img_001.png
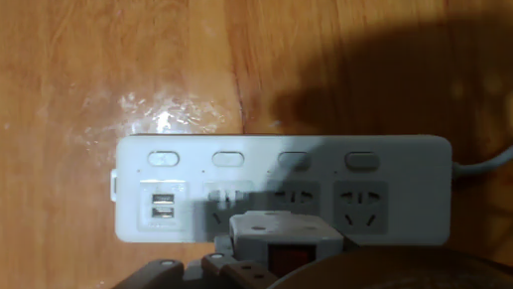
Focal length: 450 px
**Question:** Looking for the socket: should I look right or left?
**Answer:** right

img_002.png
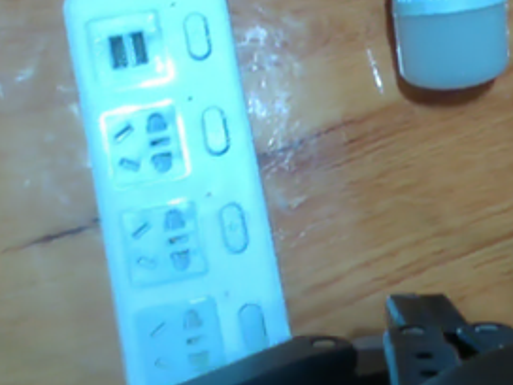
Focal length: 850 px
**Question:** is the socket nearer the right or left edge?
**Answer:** left

